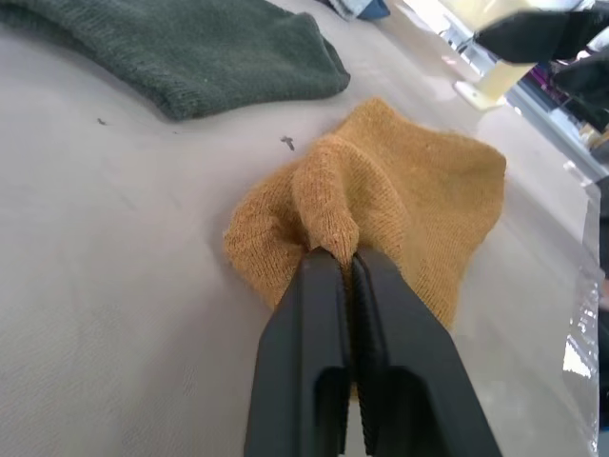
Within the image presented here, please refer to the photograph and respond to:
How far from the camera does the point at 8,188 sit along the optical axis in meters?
0.097

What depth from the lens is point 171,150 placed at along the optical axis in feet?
0.449

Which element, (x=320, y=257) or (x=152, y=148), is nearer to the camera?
(x=320, y=257)

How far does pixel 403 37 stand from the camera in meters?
0.479

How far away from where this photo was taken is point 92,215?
0.106m

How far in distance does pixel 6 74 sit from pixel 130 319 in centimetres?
9.3

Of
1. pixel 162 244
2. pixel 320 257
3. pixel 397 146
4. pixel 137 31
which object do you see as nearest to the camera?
pixel 320 257

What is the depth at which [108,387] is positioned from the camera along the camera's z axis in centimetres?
8.3

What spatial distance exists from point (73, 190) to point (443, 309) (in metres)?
0.125

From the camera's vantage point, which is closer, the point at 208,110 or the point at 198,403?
the point at 198,403

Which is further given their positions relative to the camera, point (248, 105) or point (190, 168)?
point (248, 105)

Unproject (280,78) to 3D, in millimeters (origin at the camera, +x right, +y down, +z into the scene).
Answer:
(-14, -83, 199)

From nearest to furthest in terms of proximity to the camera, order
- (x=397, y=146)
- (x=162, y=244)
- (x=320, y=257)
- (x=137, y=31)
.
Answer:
(x=320, y=257)
(x=162, y=244)
(x=137, y=31)
(x=397, y=146)

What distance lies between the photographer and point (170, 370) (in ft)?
0.303

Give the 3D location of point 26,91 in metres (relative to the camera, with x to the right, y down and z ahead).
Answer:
(-0.090, -0.046, 0.118)

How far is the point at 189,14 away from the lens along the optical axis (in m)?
0.175

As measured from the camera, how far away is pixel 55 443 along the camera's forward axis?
0.241 ft

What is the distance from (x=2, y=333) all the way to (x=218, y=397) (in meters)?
0.050

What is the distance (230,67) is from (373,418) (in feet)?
0.543

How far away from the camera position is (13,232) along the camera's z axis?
0.092 m

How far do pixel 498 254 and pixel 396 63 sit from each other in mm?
244

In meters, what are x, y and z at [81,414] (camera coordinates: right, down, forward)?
(-0.047, 0.038, 0.078)

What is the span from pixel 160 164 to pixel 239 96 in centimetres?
6.1
